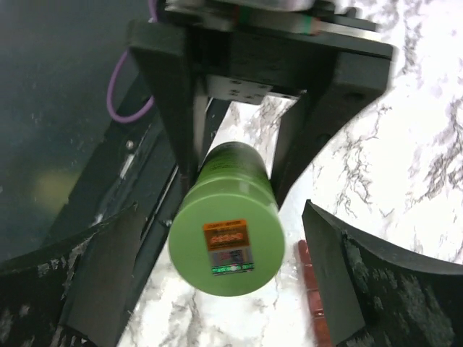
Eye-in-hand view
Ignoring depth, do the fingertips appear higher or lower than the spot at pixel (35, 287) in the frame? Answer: Higher.
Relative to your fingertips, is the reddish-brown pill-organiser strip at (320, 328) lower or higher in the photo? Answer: Lower.
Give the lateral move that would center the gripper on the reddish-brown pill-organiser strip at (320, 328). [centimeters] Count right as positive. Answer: 10.2
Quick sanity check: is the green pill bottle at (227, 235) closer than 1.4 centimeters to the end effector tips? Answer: Nope.
